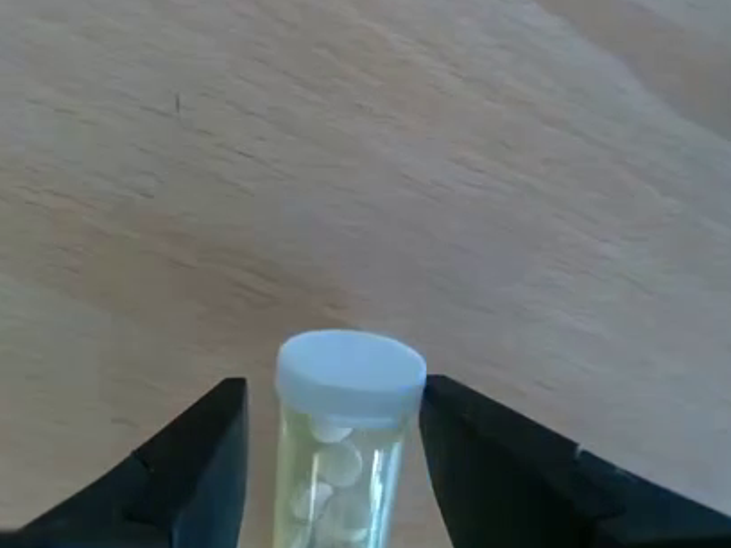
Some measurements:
If the screen darkens row by row starting at the top, which of the white cap at pixel (350, 366) or the yellowish medicine bottle at pixel (341, 459) goes dark first? -> the white cap
If this photo were rotated 180 degrees, which would then sit nearer the bottom edge, the white cap at pixel (350, 366) or the yellowish medicine bottle at pixel (341, 459)? -> the white cap
